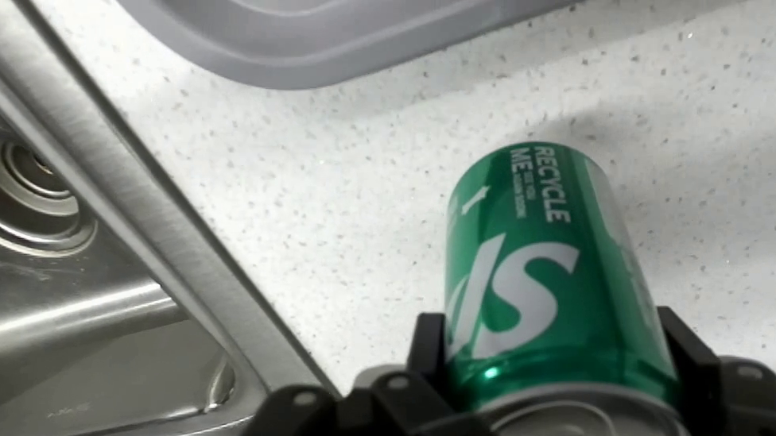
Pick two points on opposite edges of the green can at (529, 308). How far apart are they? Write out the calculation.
Physical size: about 5.2 cm
Edge pixels: (447, 316), (650, 298)
Size in the image = sqrt((650 - 447)^2 + (316 - 298)^2) = 204 px
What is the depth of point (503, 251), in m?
0.153
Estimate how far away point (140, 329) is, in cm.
46.4
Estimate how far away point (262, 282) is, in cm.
28.8
